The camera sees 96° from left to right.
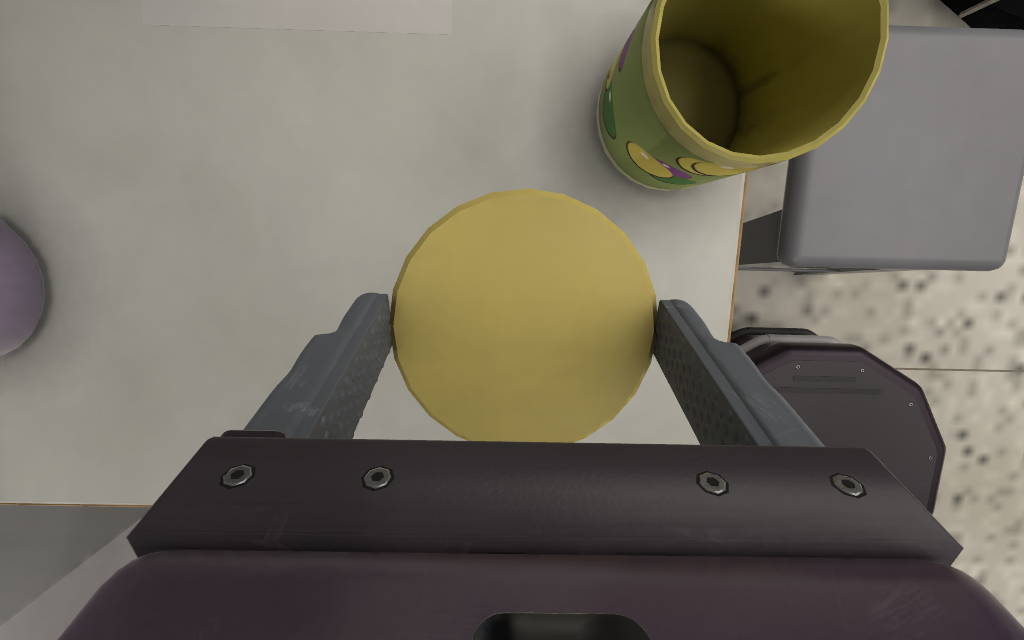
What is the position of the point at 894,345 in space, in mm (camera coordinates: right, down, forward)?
(900, 60, 1086)

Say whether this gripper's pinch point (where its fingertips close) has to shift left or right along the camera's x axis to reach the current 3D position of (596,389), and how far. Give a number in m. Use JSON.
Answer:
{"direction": "right", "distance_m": 0.026}

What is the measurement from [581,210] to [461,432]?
8.8cm

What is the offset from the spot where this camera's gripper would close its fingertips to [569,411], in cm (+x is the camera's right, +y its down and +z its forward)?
(1.6, 3.2, 0.1)

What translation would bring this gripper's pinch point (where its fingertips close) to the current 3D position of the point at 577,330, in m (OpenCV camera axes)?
(0.019, 0.003, -0.004)

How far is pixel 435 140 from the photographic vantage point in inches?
11.14

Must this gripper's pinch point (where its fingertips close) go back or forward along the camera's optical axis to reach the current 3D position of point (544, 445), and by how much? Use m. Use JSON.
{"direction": "back", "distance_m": 0.088}

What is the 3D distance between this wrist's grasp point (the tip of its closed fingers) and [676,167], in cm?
11.6

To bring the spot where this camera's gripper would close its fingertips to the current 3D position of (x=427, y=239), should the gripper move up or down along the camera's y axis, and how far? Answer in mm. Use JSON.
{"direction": "up", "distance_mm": 27}

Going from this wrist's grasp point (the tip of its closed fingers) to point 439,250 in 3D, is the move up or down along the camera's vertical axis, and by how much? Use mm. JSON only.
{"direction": "up", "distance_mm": 24}

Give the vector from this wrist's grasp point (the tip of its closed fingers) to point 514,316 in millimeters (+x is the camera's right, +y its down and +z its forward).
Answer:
(-3, -2, -5)

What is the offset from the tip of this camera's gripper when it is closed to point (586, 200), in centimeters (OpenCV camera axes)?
(4.3, -7.6, 12.6)

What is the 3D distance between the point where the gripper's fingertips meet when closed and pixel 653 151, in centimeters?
11.4

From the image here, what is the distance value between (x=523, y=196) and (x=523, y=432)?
0.082 m

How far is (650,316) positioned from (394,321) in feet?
0.289

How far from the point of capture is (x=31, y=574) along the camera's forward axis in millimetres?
582

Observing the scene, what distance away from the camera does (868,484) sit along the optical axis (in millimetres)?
71

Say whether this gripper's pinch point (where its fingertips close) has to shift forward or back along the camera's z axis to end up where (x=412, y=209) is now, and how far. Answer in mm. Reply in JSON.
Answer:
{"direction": "forward", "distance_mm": 126}

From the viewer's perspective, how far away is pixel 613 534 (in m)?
0.062

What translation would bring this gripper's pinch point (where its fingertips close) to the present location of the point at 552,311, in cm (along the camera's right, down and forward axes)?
(1.0, -0.3, -0.5)
